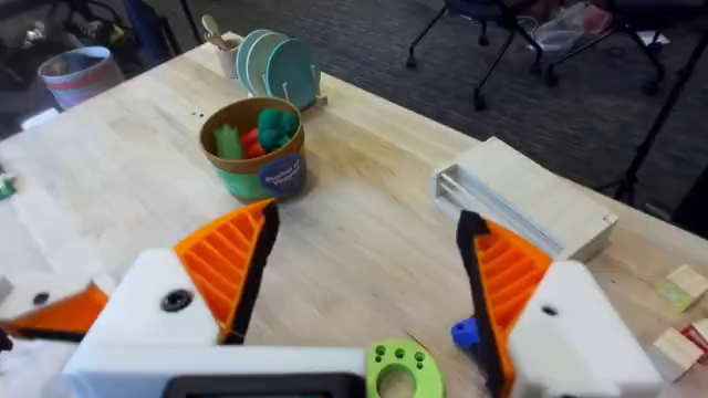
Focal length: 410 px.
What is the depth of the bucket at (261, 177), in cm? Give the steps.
True size ≈ 13.0 cm
Opposite edges: (203, 152), (302, 145)
Size in pixels = √((302 − 203)² + (152 − 145)²) = 99 px
Depth = focal length × true size / size in pixels = 410 × 13.0 / 99 = 53.8 cm
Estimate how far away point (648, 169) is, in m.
1.724
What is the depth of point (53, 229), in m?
0.577
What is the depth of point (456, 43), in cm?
257.1
